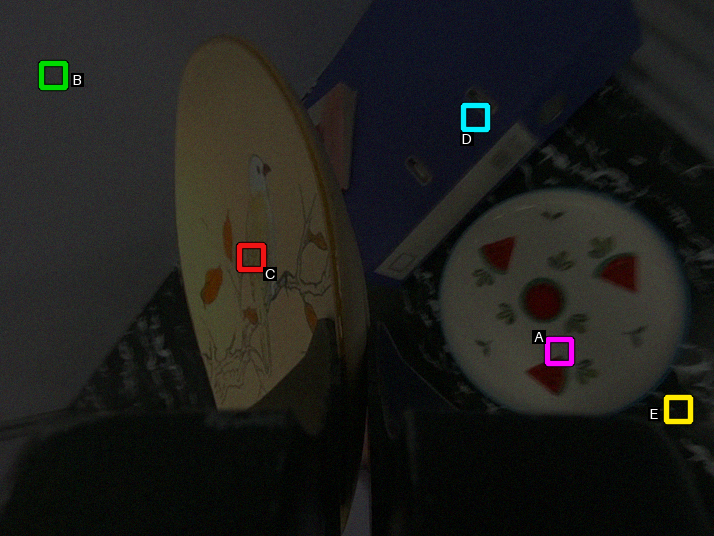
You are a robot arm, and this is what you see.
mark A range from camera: 39 centimetres
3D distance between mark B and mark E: 63 centimetres
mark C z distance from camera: 20 centimetres
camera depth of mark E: 34 centimetres
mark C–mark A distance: 31 centimetres
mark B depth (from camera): 42 centimetres
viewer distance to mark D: 38 centimetres
